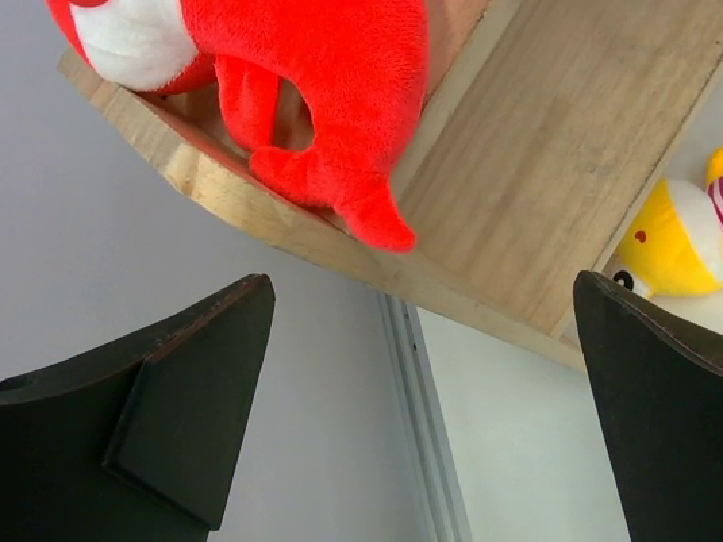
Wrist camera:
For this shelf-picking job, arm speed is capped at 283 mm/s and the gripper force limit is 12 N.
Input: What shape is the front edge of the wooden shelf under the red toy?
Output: It curves outward in a gentle arc.
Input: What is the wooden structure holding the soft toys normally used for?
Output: It is a shelf unit, used for storing or displaying things.
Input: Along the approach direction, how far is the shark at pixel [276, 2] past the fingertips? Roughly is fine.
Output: 77 mm
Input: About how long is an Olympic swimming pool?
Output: 50 metres
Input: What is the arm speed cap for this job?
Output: 283 mm/s
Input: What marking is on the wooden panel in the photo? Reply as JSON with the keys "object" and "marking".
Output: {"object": "wooden panel", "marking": "wood grain lines"}
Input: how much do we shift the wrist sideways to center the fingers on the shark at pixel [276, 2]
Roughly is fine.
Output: left by 46 mm
